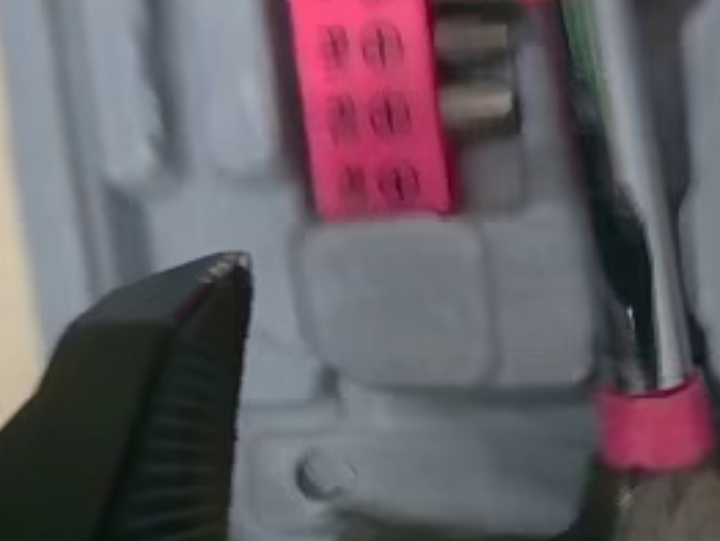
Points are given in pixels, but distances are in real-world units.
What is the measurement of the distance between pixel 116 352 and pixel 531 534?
8.1cm

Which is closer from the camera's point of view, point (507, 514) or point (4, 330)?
point (507, 514)

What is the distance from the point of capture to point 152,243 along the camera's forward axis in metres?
0.14

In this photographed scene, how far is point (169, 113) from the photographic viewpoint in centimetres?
13.9

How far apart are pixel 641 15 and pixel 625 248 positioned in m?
0.03

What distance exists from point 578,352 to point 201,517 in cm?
6.3

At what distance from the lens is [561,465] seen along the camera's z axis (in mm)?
139

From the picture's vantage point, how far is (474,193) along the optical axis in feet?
0.43

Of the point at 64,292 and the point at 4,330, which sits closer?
the point at 64,292

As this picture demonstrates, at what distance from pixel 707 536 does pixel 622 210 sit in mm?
41

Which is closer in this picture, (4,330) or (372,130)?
(372,130)

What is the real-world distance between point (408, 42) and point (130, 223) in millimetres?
45

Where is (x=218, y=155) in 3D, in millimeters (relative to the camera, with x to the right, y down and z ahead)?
(-18, -15, 139)

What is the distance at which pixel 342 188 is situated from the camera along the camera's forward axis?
132mm

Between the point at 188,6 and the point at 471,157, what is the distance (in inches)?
1.60

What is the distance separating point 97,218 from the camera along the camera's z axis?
14.2cm

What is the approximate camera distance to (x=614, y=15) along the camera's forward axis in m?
0.12

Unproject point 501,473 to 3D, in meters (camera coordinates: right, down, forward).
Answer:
(0.018, 0.026, 0.142)

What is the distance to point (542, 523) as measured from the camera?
0.14m

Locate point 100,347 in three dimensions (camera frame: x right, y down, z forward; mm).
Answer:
(-19, 5, 79)

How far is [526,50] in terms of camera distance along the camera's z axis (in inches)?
5.03
